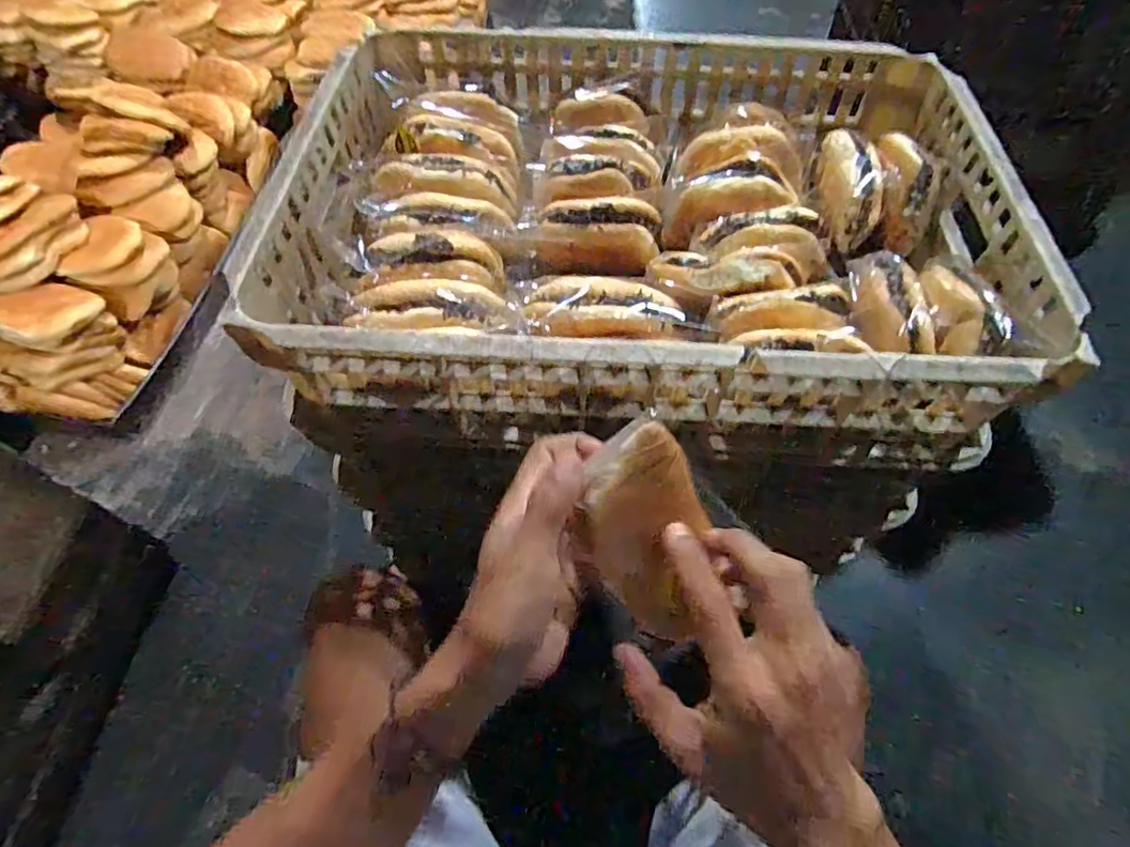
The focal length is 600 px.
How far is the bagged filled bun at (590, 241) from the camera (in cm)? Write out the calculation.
Edge pixels: (520, 233), (658, 241)
Physical span ≈ 13.2 cm
Span in the image = sqrt((658 - 520)^2 + (241 - 233)^2) = 138 px
Depth = focal length * physical span / span in the image = 600 * 13.2 / 138 = 57.4 cm
